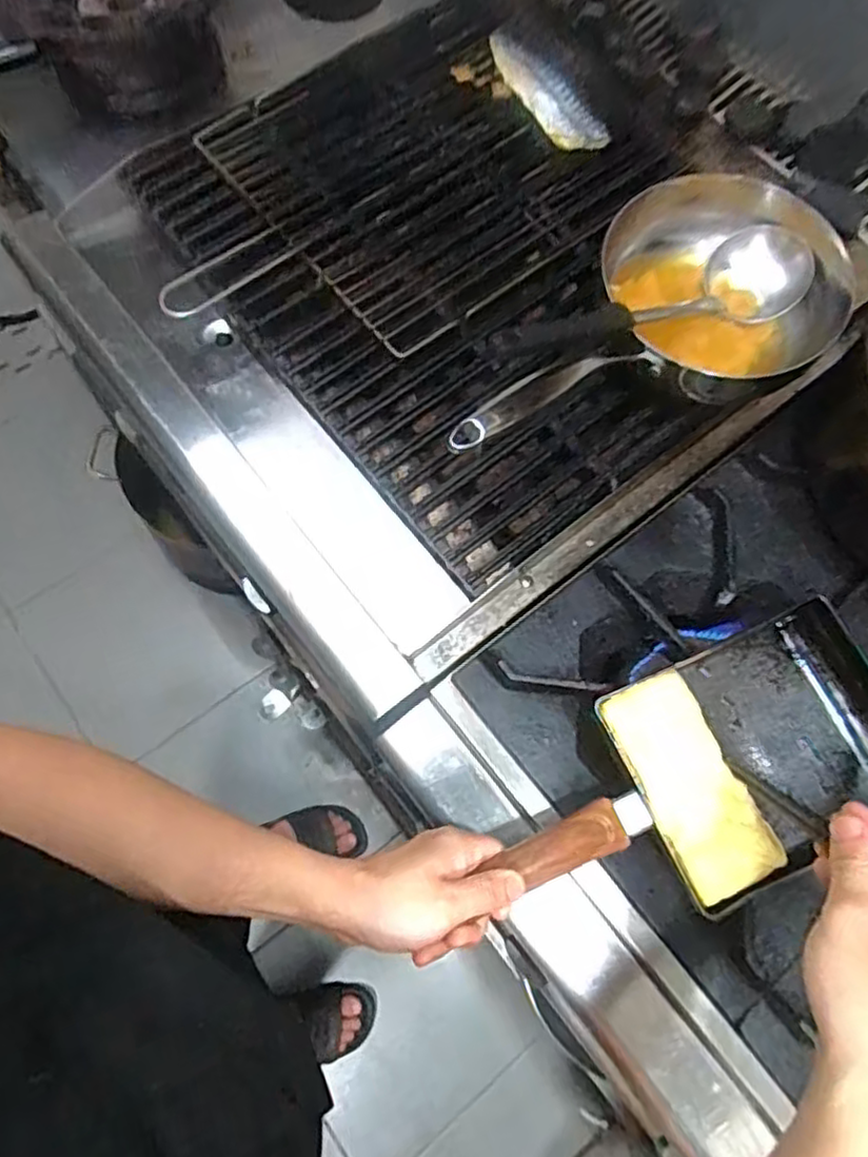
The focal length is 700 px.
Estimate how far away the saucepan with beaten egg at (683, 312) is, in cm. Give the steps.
Opposite edges: (448, 445), (852, 258)
Physical size ≈ 37.4 cm
Size in the image = √((852 - 448)² + (445 - 258)²) = 445 px
Depth = focal length × physical size / size in the image = 700 × 37.4 / 445 = 58.8 cm
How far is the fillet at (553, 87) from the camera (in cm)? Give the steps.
Opposite edges: (497, 31), (593, 151)
Physical size ≈ 15.6 cm
Size in the image = √((593 - 497)² + (151 - 31)²) = 154 px
Depth = focal length × physical size / size in the image = 700 × 15.6 / 154 = 70.9 cm
